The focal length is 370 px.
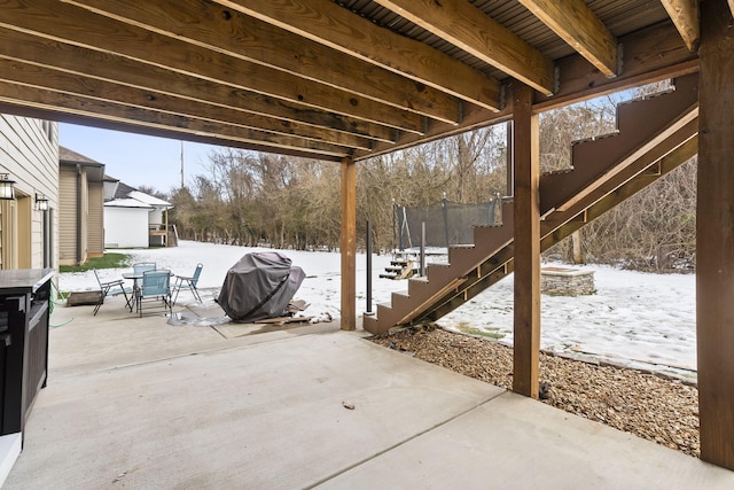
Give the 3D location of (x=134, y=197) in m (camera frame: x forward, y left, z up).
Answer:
(20.70, 13.02, 2.64)

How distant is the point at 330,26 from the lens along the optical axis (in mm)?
1949

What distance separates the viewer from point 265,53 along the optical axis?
2209 millimetres

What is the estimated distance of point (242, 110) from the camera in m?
2.98

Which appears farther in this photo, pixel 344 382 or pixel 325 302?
pixel 325 302

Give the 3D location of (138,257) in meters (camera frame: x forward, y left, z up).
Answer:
(14.18, 8.78, -0.48)

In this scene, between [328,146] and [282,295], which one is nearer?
[328,146]

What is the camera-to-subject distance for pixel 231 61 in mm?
2490

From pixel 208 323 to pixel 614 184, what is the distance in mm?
5078

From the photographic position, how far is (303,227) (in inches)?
717

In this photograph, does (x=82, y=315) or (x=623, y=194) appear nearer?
(x=623, y=194)

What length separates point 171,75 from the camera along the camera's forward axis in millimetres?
2627

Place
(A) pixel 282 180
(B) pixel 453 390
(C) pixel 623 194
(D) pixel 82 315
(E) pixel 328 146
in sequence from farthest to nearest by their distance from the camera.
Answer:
1. (A) pixel 282 180
2. (D) pixel 82 315
3. (E) pixel 328 146
4. (C) pixel 623 194
5. (B) pixel 453 390

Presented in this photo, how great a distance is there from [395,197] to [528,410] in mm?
12067

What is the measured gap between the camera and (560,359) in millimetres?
3551

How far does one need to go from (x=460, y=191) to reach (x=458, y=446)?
10.9 m

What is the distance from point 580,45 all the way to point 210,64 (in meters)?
2.20

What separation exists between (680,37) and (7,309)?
401 cm

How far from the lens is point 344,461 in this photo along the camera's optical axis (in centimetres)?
199

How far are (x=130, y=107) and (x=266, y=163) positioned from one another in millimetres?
16642

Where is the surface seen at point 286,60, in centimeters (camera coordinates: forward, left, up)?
(229, 50, 115)

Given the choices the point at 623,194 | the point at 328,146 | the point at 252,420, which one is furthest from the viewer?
the point at 328,146

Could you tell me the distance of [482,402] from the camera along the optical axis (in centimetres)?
268
